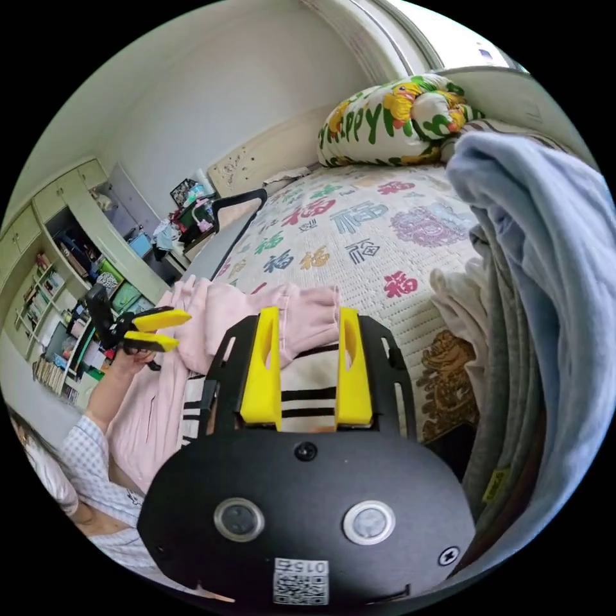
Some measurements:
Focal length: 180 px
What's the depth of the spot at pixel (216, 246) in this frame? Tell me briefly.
97.1 cm, roughly.
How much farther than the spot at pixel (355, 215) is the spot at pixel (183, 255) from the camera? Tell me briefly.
by 138.9 cm
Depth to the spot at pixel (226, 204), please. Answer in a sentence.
I'd say 131.5 cm.
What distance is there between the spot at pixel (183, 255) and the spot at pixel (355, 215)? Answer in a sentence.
My estimate is 219.5 cm.
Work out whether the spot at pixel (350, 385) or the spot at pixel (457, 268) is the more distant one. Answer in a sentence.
The spot at pixel (457, 268) sits farther back.
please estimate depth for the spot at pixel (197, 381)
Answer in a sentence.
I'd estimate 28.8 cm.
